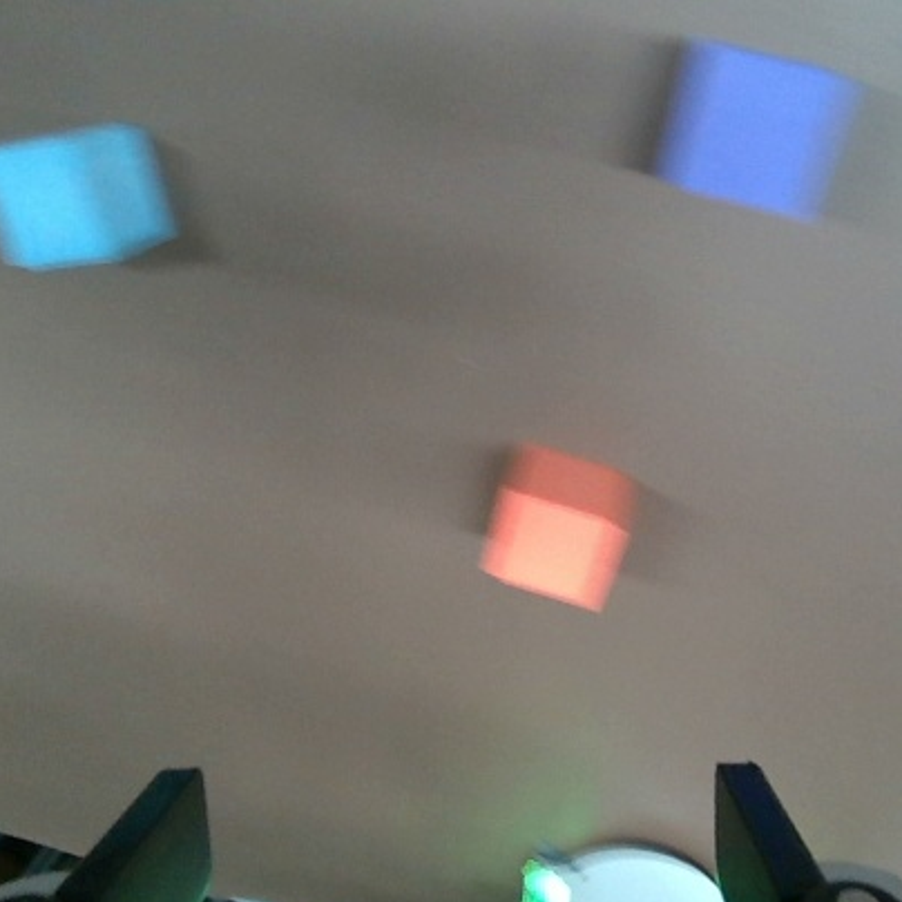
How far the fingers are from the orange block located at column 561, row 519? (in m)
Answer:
Approximately 0.321 m.
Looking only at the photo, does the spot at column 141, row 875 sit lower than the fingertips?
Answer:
Yes.
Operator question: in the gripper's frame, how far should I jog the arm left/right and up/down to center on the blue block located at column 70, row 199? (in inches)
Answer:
8.6 in to the left and 6.4 in up.
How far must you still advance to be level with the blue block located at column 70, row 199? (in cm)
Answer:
Approximately 30.3 cm.
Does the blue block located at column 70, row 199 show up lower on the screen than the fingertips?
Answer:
No.
